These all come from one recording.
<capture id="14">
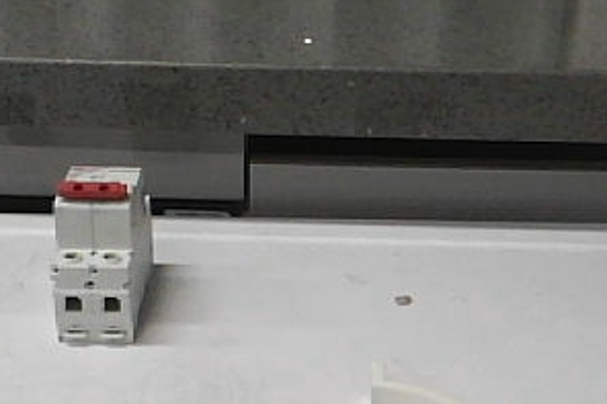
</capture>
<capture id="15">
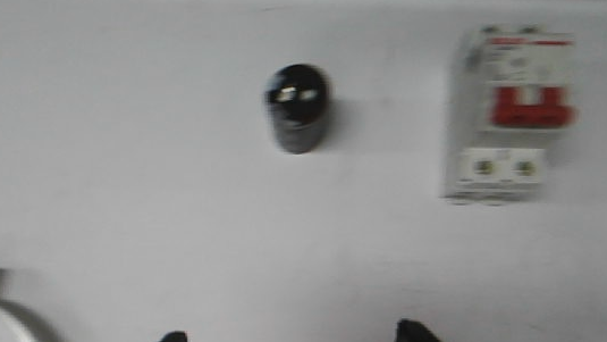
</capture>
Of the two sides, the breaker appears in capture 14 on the left.
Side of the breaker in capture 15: right.
